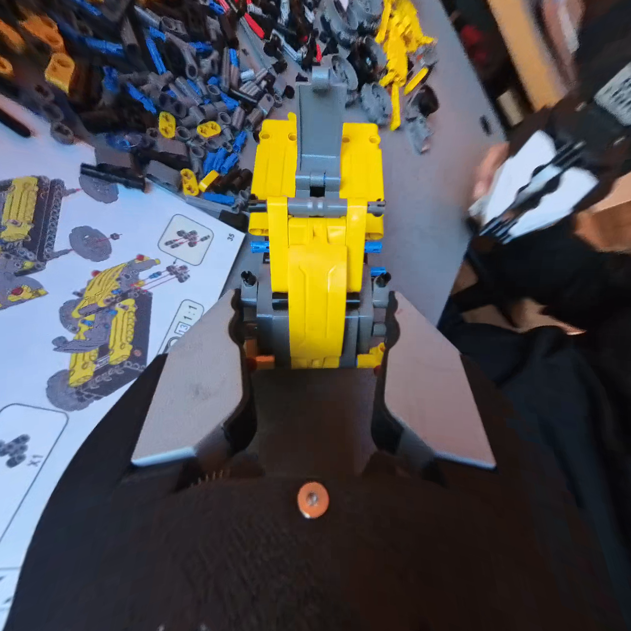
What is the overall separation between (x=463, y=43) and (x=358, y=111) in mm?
429

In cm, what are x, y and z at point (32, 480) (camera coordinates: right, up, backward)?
(-9.6, -5.6, -9.0)

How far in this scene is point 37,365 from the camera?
3.88 inches

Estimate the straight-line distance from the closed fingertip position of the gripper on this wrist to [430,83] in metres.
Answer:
0.383

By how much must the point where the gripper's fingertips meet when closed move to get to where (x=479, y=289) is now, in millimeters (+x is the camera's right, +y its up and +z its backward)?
(318, 35, -361)

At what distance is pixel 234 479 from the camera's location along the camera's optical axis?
0.054 m

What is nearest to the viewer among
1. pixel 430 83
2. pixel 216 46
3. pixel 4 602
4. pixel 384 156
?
pixel 4 602

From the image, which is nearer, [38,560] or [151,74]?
[38,560]

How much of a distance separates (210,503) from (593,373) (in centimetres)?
36.3

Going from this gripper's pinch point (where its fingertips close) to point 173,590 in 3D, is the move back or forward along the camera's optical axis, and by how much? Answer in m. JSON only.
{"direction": "back", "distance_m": 0.112}

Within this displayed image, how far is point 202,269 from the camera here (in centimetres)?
14.2

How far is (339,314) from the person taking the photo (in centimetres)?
11.4

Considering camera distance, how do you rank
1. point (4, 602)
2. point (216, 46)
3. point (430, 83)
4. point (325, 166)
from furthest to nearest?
point (430, 83) → point (216, 46) → point (325, 166) → point (4, 602)

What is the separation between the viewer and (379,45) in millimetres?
261

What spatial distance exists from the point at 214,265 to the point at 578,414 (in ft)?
1.088

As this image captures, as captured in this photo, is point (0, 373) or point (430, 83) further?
point (430, 83)

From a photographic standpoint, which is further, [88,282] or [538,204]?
[538,204]

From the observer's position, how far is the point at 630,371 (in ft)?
0.797

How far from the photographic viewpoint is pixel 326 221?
0.110 meters

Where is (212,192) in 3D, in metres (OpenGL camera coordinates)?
(-0.060, 0.072, -0.154)

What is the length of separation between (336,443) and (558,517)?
0.441 ft

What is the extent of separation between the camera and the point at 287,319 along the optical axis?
0.119 meters

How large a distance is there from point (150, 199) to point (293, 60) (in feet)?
0.585

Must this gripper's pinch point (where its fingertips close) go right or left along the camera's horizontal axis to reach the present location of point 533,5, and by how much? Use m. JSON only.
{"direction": "right", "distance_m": 0.352}

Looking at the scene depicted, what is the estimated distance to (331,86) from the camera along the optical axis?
12.1 centimetres

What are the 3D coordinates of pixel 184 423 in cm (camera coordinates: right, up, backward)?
(-3.3, -2.7, -6.7)

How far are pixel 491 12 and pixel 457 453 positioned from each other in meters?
0.673
